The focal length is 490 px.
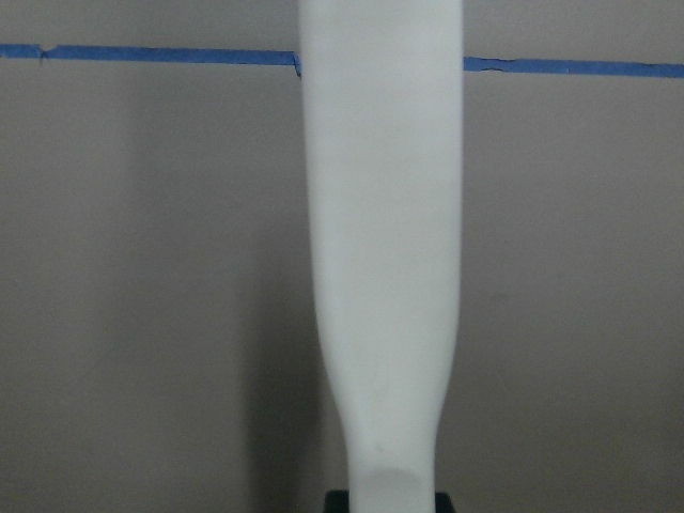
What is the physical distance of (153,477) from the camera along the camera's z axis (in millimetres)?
371

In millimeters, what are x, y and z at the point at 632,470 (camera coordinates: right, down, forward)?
(226, 169, 384)

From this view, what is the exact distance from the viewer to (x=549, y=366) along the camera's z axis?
0.378 m

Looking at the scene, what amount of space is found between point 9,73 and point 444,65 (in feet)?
1.185

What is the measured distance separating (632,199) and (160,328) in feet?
1.198

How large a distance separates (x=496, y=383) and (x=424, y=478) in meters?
0.272

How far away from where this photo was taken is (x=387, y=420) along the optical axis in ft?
0.402

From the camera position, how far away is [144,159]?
1.171ft

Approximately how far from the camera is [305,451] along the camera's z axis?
0.374 meters

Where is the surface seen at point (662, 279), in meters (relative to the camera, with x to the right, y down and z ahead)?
(0.243, 0.019, 0.376)

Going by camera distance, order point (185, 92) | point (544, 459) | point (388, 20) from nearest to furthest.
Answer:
point (388, 20) → point (185, 92) → point (544, 459)

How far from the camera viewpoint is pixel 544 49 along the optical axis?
0.362m

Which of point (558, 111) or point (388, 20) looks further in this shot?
point (558, 111)

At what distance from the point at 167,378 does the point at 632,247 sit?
1.191 feet

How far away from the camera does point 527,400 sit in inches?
14.90

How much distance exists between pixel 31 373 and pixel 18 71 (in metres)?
0.219

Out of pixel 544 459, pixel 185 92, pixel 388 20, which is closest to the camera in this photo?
pixel 388 20

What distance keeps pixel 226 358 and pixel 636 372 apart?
1.029 feet

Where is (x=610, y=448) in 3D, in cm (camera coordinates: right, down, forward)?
(20.8, 15.0, 38.3)

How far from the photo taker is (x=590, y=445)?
38.2cm

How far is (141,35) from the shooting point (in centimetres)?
35.2

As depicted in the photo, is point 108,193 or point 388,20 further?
point 108,193

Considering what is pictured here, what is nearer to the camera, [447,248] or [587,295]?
[447,248]
